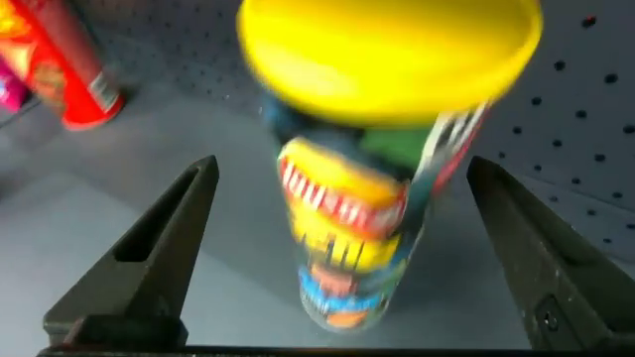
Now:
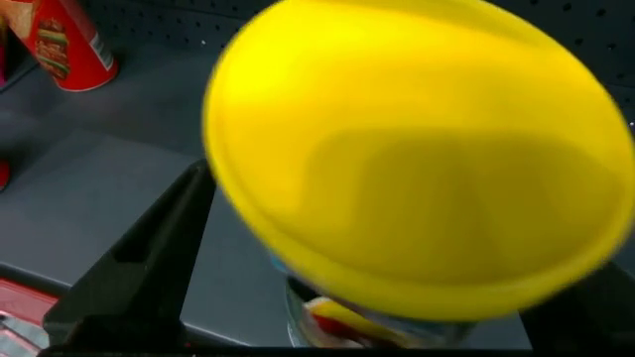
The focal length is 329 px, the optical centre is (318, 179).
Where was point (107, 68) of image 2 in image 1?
[107, 108]
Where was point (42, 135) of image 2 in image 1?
[26, 170]
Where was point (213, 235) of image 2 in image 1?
hidden
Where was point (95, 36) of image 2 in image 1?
[96, 78]
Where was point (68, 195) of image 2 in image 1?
[20, 244]
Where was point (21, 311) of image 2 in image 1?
out of view
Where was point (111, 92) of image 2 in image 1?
[106, 132]
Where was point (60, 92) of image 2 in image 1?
[61, 126]
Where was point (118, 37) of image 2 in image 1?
[135, 73]
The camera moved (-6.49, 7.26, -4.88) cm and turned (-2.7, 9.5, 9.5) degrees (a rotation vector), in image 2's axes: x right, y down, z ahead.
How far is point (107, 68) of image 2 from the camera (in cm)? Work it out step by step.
Same point in image 1: (107, 108)
Lens distortion: small
With the camera's turn undone = (107, 108) rotated by (2.7, -9.5, -9.5) degrees = (5, 127)
Parallax in x = 5 − 107 = -102 px
Pixels from centre = 5 − 318 = -313 px
Depth = (focal length × move right − pixels from centre × move ahead) ÷ parallax = (329 × (-6.49) − (-313) × (-4.88)) ÷ (-102) = (-2135.21 − 1527.44) ÷ (-102) = -3662.65 ÷ (-102) = 35.9 cm
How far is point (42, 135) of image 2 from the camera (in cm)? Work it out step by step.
Same point in image 1: (26, 170)
Lens distortion: small
With the camera's turn undone = (26, 170) rotated by (2.7, -9.5, -9.5) degrees = (-87, 214)
Parallax in x = -87 − 42 = -129 px
Pixels from centre = -87 − 318 = -405 px
Depth = (focal length × move right − pixels from centre × move ahead) ÷ parallax = (329 × (-6.49) − (-405) × (-4.88)) ÷ (-129) = (-2135.21 − 1976.4) ÷ (-129) = -4111.61 ÷ (-129) = 31.9 cm
